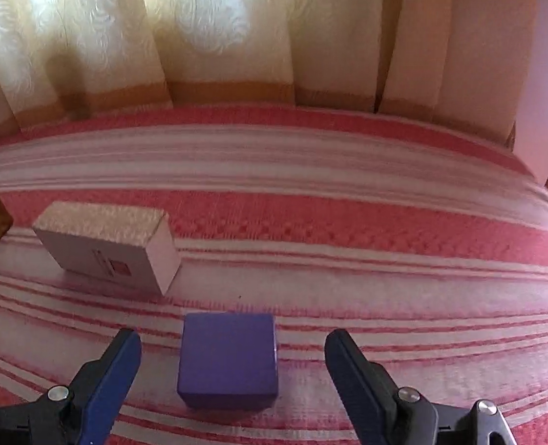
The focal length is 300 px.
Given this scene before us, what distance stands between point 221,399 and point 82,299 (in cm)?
10.2

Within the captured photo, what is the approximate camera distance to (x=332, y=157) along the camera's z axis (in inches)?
10.49

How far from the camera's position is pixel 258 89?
338 millimetres

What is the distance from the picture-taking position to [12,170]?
0.836ft

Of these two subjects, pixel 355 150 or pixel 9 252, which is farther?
pixel 355 150

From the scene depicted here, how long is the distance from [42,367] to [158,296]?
3.04 inches

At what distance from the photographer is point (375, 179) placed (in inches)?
9.69

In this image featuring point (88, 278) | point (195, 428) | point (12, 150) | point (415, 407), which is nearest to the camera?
point (415, 407)

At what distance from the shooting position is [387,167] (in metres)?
0.26

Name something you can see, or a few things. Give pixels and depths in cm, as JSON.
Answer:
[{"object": "purple block", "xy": [228, 366], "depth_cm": 10.4}, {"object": "striped cloth", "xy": [375, 230], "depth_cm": 19.8}]

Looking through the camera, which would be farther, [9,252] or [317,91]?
[317,91]

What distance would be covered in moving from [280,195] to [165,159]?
11.4cm

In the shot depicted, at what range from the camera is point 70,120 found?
13.56 inches

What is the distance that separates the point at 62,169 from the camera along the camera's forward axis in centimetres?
24.7

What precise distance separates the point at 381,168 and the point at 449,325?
15.8 cm

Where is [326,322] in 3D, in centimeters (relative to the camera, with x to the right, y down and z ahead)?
(2.7, 4.9, 14.4)

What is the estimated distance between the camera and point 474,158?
0.31m

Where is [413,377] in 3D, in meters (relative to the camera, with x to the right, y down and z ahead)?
(0.071, 0.073, 0.122)
